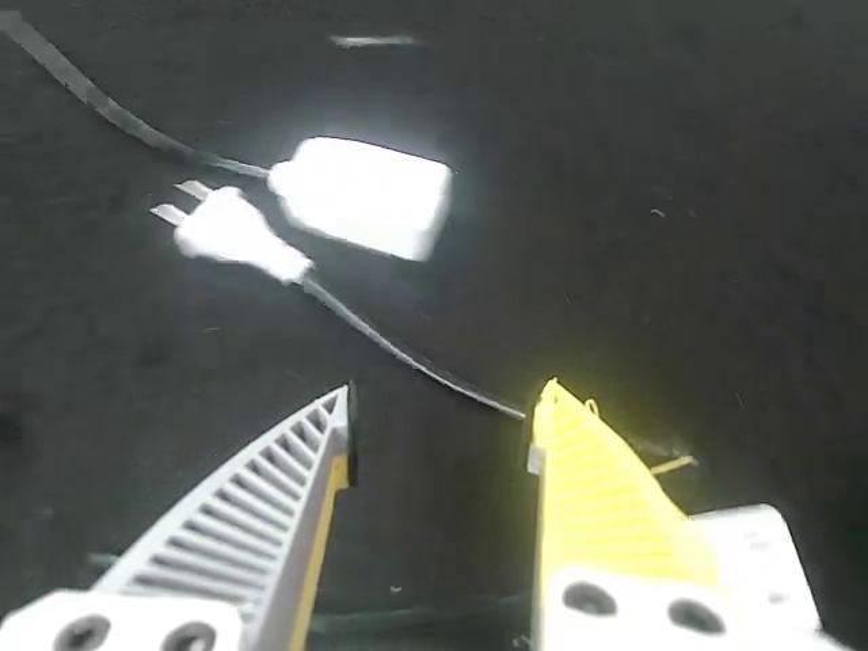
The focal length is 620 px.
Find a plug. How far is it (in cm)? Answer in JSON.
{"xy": [224, 229], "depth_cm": 20.7}
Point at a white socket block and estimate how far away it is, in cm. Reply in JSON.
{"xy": [366, 195], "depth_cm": 20.3}
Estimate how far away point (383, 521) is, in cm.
17.6
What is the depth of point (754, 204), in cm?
23.7
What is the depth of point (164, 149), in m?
0.236
